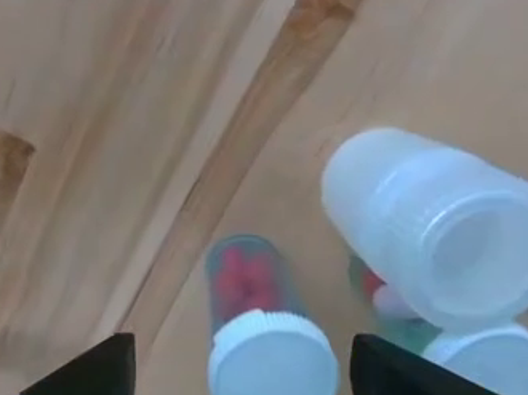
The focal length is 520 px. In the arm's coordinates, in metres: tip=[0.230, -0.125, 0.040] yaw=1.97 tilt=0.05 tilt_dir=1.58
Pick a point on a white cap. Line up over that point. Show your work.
White cap: pixel (271, 370)
Spot straight below the gripper: (254, 357)
Error right in the picture ≈ 0.004 m
Error up in the picture ≈ -0.004 m
Picture right, in the arm's axes = (cos(yaw), sin(yaw)) = (cos(1.97), sin(1.97)) = (-0.389, 0.921)
Picture up, in the arm's axes = (-sin(yaw), cos(yaw)) = (-0.921, -0.389)
Move = error right · picture right + error up · picture up = 0.004 · (-0.389, 0.921) + (-0.004) · (-0.921, -0.389) = (0.002, 0.005) m
Goal = tip + move = (0.230, -0.125) + (0.002, 0.005) = (0.232, -0.120) m
Distance to move = √(0.002² + 0.005²) = 0.005 m
Lined up to begin with (within 0.02 m)? 0.005 < 0.02, so yes
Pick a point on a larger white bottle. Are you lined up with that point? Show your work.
Larger white bottle: pixel (444, 226)
Spot straight below the gripper: (254, 357)
Error right in the picture ≈ 0.037 m
Error up in the picture ≈ 0.028 m
Picture right, in the arm's axes = (cos(yaw), sin(yaw)) = (cos(1.97), sin(1.97)) = (-0.389, 0.921)
Picture up, in the arm's axes = (-sin(yaw), cos(yaw)) = (-0.921, -0.389)
Move = error right · picture right + error up · picture up = 0.037 · (-0.389, 0.921) + 0.028 · (-0.921, -0.389) = (-0.040, 0.023) m
Goal = tip + move = (0.230, -0.125) + (-0.040, 0.023) = (0.190, -0.102) m
Distance to move = √((-0.040)² + 0.023²) = 0.046 m
Lined up (within 0.02 m)? 0.046 ≥ 0.02, so no
